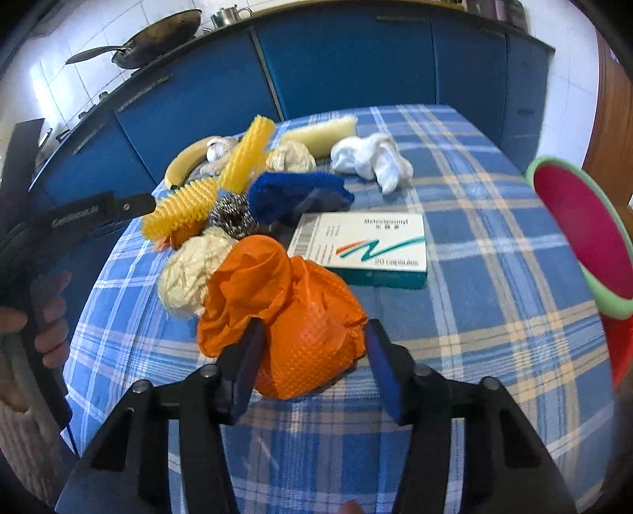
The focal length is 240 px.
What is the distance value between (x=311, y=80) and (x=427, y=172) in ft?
1.447

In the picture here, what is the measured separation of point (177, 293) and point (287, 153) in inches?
6.05

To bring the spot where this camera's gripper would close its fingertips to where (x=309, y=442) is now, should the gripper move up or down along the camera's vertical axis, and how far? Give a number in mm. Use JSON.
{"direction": "down", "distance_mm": 58}

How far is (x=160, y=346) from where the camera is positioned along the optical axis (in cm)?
15.9

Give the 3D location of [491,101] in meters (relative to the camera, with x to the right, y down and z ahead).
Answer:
(0.640, -0.579, 0.556)

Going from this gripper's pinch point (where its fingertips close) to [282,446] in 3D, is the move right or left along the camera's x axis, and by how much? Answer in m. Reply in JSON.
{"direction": "left", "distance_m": 0.019}

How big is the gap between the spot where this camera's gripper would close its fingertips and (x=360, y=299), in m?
0.035

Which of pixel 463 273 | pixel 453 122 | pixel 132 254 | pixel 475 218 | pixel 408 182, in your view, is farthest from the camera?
pixel 453 122

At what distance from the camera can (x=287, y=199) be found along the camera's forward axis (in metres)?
0.157

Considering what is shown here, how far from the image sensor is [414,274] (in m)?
0.132

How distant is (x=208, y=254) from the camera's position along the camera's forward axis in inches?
5.17

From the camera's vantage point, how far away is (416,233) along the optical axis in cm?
14.4

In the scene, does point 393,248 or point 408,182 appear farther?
point 408,182

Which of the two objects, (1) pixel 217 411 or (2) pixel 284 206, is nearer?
(1) pixel 217 411

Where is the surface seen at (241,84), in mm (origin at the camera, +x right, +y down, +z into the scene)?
(-168, -405, 430)

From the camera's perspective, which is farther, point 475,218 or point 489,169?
point 489,169

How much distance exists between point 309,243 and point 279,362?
8.2 centimetres

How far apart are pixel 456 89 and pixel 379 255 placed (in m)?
0.772

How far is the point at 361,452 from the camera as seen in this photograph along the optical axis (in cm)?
9.3

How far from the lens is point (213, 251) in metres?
0.133

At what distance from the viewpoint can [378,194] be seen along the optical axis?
206 mm

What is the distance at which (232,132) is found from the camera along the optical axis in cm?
51.3

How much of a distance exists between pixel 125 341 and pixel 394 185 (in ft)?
0.923

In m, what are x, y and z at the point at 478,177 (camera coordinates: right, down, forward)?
(0.163, -0.084, 0.192)

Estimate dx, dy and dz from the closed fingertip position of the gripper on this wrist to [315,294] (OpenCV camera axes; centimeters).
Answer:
(-0.1, -2.2, -2.1)

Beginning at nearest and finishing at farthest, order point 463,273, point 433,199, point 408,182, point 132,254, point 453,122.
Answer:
point 463,273, point 433,199, point 408,182, point 132,254, point 453,122

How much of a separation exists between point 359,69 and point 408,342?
0.622m
